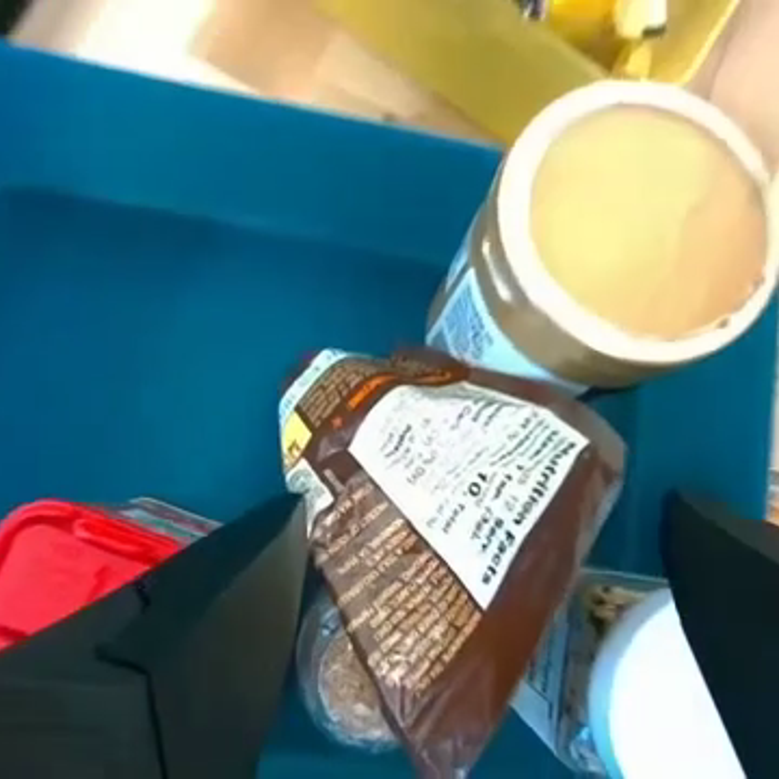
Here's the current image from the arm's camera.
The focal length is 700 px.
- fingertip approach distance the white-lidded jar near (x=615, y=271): 3.8 centimetres.
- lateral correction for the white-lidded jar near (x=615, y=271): Right.
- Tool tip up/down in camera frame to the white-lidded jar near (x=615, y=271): Up.
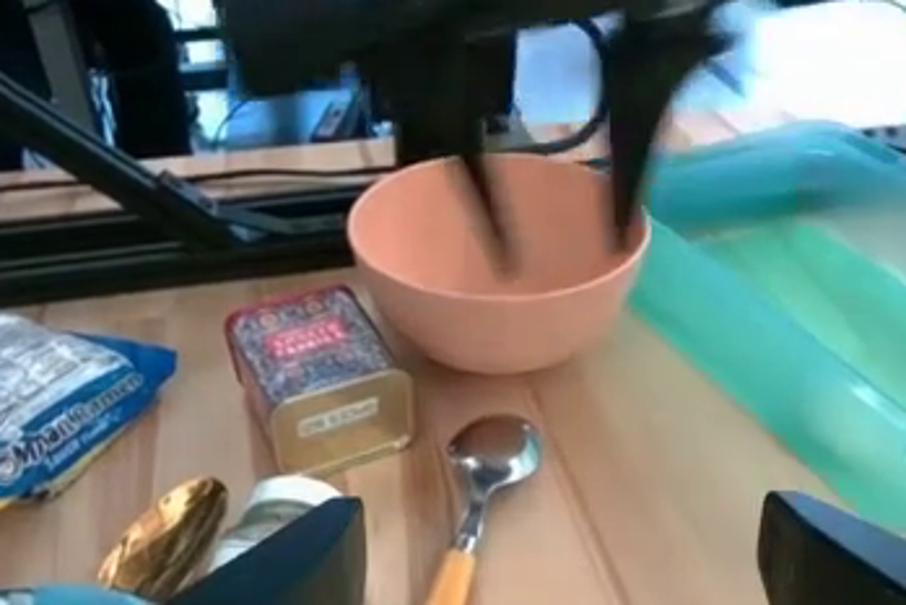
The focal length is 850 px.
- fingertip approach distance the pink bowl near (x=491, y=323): 27.2 centimetres.
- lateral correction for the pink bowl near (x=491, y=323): Left.
